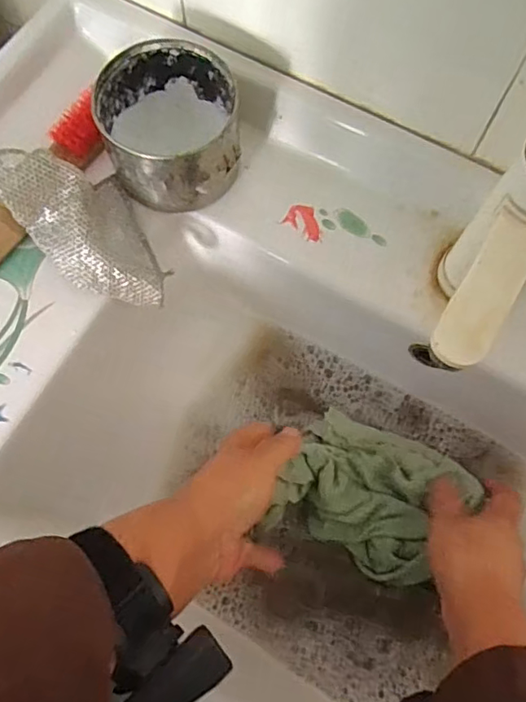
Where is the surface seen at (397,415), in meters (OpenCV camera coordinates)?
(0.121, 0.058, 0.500)

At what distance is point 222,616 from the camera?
45.5 centimetres

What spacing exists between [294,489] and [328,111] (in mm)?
303

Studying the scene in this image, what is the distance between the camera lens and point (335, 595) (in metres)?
0.454

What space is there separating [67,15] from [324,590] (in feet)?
1.703

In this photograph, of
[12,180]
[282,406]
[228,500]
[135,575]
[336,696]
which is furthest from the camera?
[282,406]

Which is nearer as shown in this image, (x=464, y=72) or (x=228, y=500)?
(x=228, y=500)

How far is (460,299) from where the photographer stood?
0.979 feet

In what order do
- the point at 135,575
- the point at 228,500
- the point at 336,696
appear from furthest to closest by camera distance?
the point at 336,696, the point at 228,500, the point at 135,575

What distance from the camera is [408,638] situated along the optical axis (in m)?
0.439

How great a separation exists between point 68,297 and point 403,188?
10.89 inches

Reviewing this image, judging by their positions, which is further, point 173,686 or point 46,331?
point 46,331

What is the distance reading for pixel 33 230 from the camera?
1.346 ft

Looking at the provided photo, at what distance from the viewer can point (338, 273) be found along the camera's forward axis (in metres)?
0.441

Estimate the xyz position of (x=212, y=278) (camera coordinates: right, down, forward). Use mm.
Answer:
(-45, -65, 498)

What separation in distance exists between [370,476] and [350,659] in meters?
0.142

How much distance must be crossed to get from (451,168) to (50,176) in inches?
11.71

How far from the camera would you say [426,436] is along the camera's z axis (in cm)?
49.3

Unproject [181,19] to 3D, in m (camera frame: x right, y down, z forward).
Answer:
(-0.065, -0.265, 0.444)

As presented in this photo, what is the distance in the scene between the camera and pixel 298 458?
0.455 metres

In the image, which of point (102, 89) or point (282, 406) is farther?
point (282, 406)

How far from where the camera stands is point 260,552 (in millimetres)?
421

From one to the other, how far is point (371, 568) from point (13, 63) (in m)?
0.500
